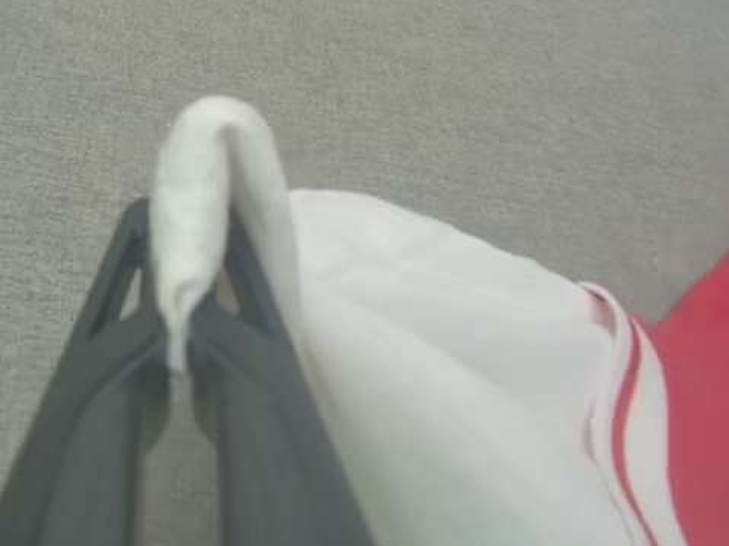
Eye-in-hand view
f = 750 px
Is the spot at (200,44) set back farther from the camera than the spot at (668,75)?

No.

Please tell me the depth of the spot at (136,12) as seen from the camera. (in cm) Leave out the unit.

28.2

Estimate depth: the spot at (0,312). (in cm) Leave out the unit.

19.2

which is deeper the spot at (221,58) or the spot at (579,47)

spot at (579,47)

